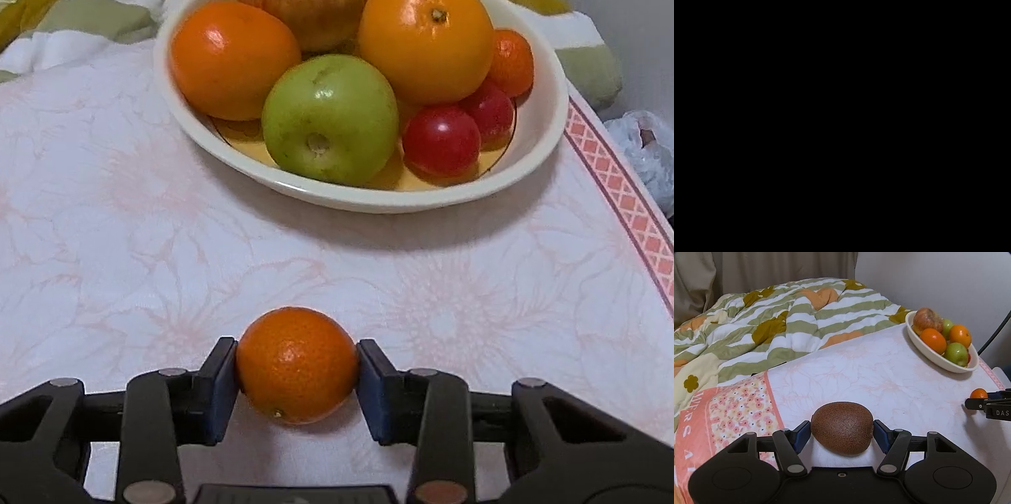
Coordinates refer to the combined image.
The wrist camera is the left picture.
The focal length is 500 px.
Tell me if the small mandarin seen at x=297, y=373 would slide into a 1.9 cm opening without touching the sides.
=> no
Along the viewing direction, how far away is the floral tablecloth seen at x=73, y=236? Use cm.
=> 20.1 cm
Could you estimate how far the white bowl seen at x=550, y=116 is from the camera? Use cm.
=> 19.7 cm
